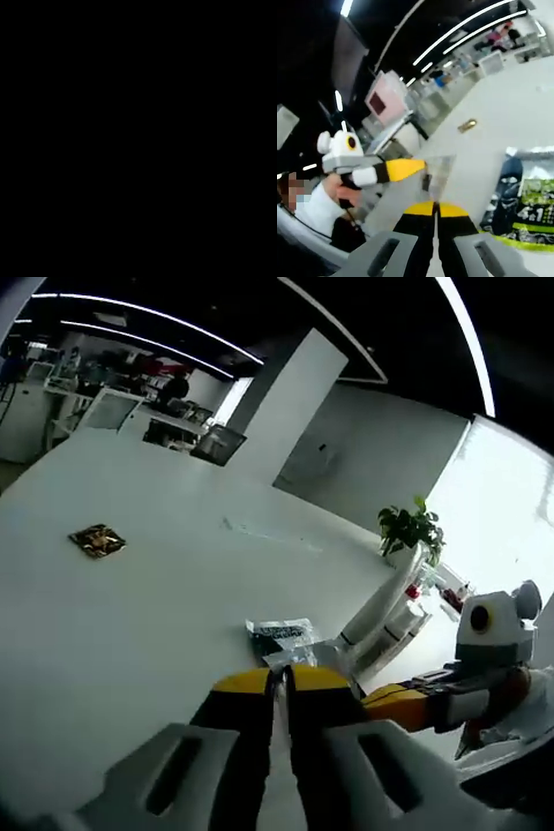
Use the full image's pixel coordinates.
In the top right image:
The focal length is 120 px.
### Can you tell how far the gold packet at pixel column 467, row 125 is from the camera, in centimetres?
about 37.8 centimetres

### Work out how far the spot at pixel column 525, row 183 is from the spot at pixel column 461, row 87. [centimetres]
about 262.1 centimetres

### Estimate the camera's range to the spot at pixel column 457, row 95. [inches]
about 98.7 inches

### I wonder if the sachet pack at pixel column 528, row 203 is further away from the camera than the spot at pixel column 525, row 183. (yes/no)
no

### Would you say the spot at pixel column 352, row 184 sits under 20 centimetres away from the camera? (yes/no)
yes

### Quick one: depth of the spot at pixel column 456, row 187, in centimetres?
about 21.3 centimetres

